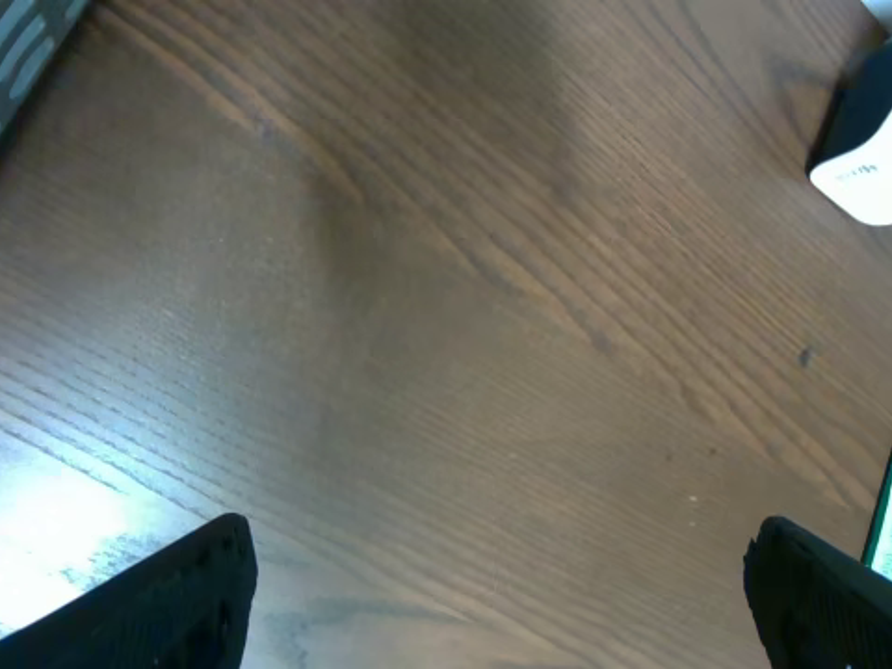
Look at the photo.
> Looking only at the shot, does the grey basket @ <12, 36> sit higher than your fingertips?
Yes.
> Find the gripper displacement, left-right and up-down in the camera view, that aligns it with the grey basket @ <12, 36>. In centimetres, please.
I'd say 16.9 cm left and 7.5 cm up.
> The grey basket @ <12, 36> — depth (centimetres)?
Its depth is about 20.8 cm.
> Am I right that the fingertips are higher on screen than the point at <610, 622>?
Yes.
